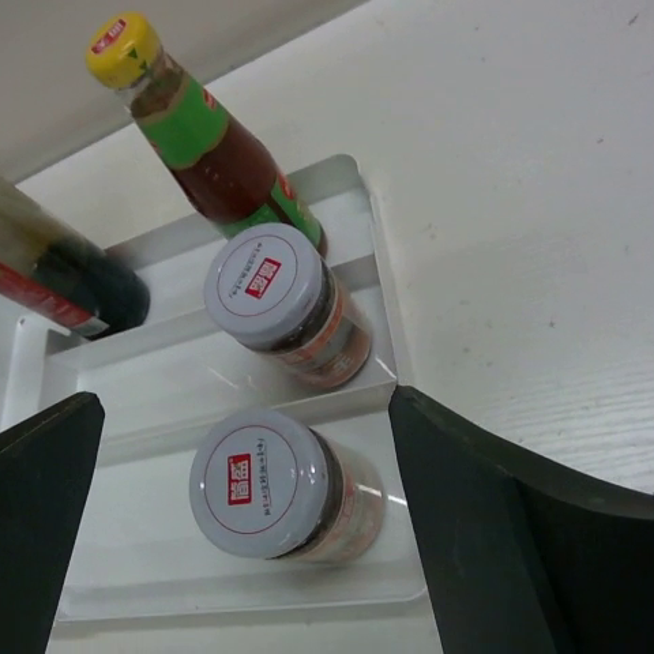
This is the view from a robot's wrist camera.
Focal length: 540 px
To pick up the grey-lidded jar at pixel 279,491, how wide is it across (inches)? Roughly 2.2in.
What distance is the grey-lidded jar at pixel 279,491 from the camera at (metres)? Estimated at 0.214m.
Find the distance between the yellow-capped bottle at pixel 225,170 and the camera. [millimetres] 274mm or so.
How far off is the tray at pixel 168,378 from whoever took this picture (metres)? Roughly 0.390m from the viewpoint.
